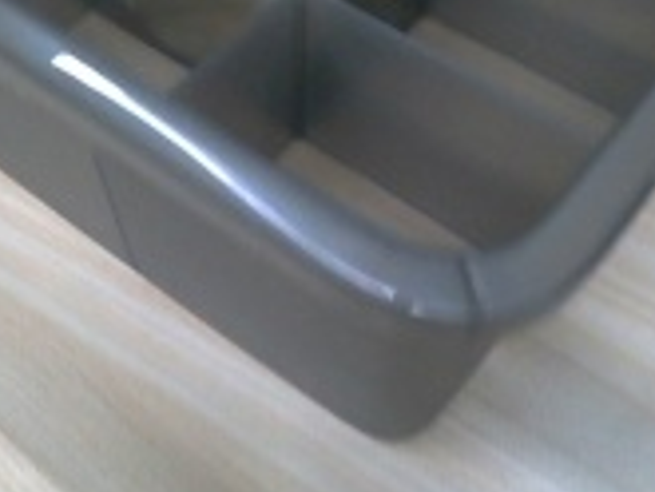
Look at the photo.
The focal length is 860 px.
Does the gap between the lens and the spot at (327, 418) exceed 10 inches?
No
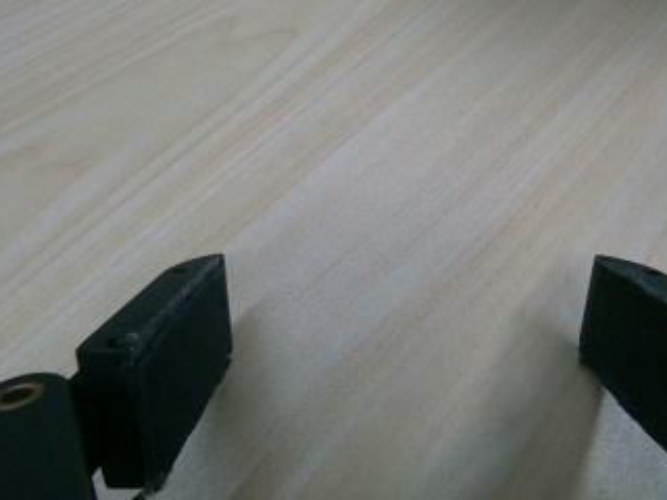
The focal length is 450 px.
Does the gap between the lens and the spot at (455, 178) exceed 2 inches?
Yes
